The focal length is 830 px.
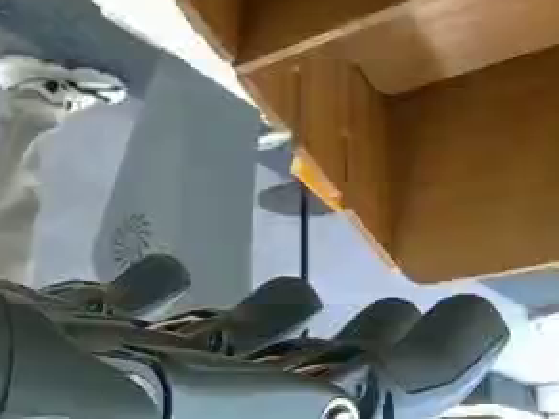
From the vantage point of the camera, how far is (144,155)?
1437 millimetres

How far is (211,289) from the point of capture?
1.399 meters

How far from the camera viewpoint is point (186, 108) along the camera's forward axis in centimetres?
142.0

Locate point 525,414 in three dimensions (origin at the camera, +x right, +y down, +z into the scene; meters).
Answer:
(1.565, 1.296, 5.491)

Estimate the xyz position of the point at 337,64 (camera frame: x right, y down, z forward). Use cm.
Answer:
(1.7, -4.3, 24.4)

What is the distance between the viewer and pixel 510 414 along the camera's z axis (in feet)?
17.786

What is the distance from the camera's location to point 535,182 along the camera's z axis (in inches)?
8.78

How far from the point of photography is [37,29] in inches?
67.55

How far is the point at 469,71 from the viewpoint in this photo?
24.5 cm

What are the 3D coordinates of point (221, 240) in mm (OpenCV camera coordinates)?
(-103, 50, 1450)

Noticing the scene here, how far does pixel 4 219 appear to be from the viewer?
1.562 meters

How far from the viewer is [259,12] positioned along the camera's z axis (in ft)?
0.671

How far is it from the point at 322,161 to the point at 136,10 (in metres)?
0.159
